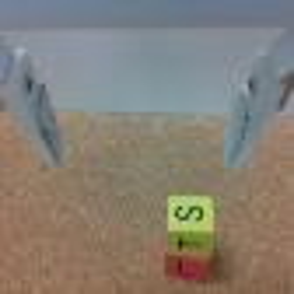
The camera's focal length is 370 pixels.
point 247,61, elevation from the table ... 1.8cm
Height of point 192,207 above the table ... 6.8cm
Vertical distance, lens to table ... 30.1cm
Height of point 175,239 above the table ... 5.6cm
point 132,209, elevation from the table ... 0.0cm
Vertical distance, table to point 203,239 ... 5.8cm
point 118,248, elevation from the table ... 0.0cm
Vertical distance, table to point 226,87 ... 1.7cm
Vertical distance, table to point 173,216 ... 6.8cm
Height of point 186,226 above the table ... 6.7cm
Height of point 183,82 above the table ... 1.7cm
